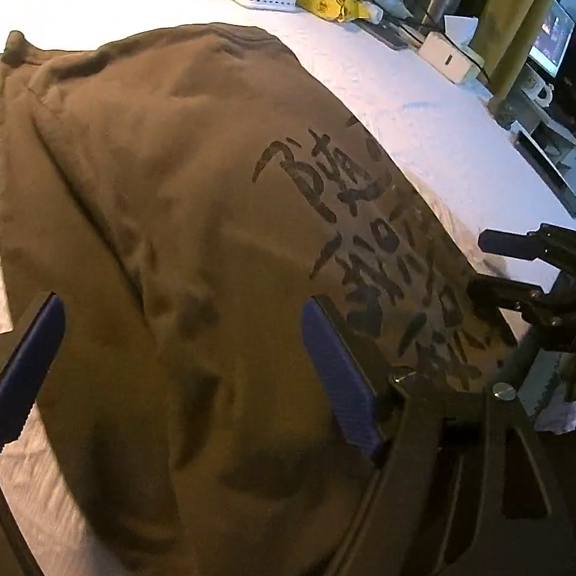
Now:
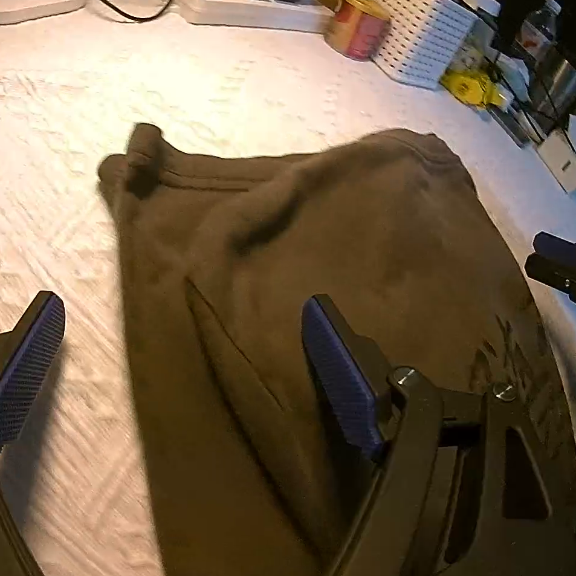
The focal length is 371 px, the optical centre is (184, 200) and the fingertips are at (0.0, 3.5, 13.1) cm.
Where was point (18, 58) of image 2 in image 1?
out of view
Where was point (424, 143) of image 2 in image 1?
[239, 30]
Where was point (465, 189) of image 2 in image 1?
[282, 57]
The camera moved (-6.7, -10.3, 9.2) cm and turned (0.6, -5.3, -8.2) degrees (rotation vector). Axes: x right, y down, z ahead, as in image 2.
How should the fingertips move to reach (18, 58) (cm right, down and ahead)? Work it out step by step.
In image 1: out of view, so can't triangulate
Depth by eye ~ 20.9 cm
Right of the camera ~ -10.7 cm
Down from the camera ~ -9.1 cm
From the fingertips = (right, down, depth) - fingertips = (-10.7, -9.1, 20.9) - (0.0, 3.5, 13.1) = (-10.7, -12.6, 7.8) cm
Between the fingers? no
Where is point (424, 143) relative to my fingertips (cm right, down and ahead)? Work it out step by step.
In image 1: (239, 30)
Lens distortion: too large to triangulate
Depth by eye ~ 21.3 cm
Right of the camera ~ 16.4 cm
Down from the camera ~ -3.9 cm
From the fingertips = (right, down, depth) - fingertips = (16.4, -3.9, 21.3) - (0.0, 3.5, 13.1) = (16.4, -7.4, 8.2) cm
Between the fingers? no
